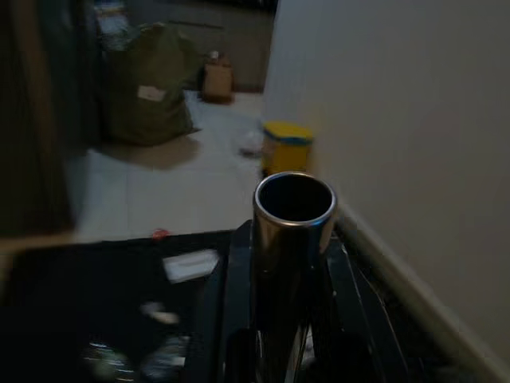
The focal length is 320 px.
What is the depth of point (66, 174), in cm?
86.8
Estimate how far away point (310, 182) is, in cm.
7.8
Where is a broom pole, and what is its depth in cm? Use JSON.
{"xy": [292, 238], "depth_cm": 7.0}
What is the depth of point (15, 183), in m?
0.838
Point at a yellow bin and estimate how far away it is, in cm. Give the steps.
Location: (287, 147)
Edges: (261, 149), (311, 149)
Span in pixels = 311 − 261 = 50 px
Physical span ≈ 21.8 cm
Depth = focal length × physical span ÷ span in pixels = 320 × 21.8 ÷ 50 = 139.5 cm
